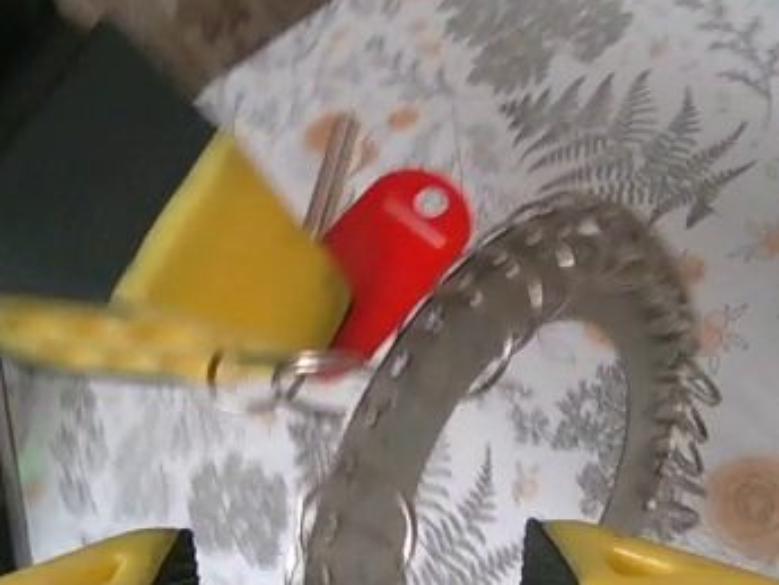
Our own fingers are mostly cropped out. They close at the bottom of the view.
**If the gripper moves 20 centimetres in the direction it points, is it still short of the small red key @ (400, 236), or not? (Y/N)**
N

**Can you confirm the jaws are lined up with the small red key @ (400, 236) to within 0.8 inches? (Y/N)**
Y

